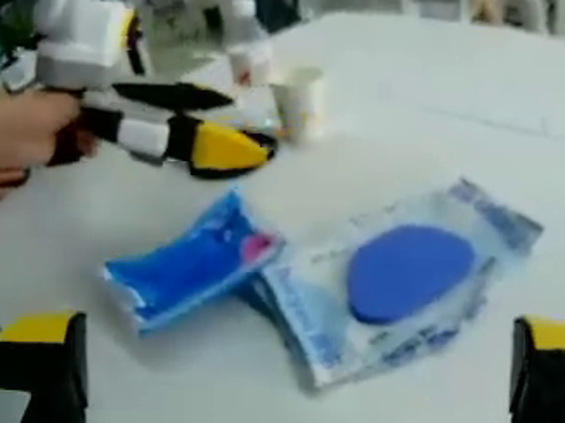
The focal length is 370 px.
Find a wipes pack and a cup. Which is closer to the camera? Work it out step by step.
Wipes pack: at (340, 344), depth ≈ 22.0 cm
Cup: at (298, 92), depth ≈ 42.1 cm
Compare the depths: 22.0 < 42.1
Closer: wipes pack
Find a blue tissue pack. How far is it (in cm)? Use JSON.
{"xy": [163, 283], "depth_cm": 25.4}
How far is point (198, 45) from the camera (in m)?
4.447
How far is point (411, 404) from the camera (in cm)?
17.9
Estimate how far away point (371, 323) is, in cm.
23.1
